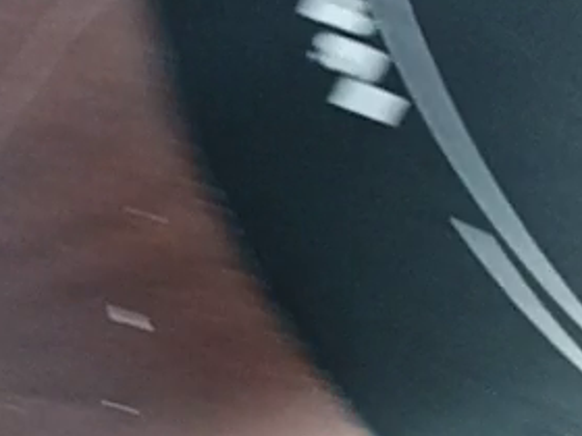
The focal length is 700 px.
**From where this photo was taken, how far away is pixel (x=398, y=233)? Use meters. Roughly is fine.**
0.15m.

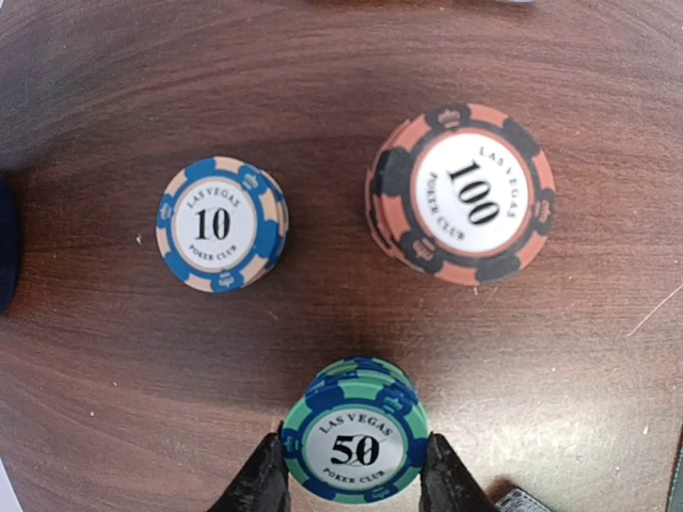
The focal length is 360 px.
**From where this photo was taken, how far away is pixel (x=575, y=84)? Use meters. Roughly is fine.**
0.11m.

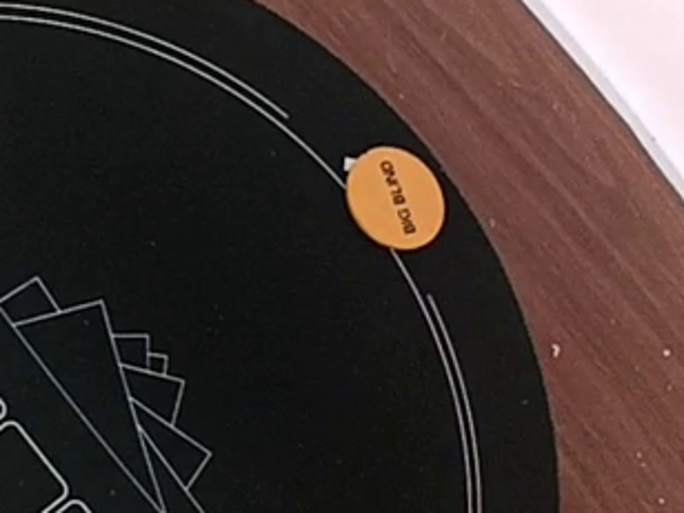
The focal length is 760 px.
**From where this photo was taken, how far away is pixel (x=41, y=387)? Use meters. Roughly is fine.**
0.25m.

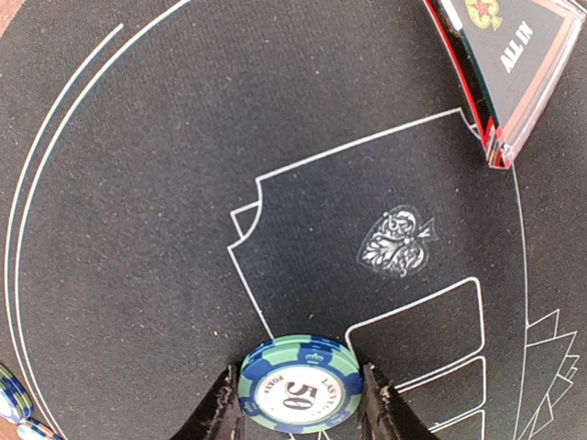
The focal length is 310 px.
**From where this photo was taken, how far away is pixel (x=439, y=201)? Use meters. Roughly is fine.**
0.08m.

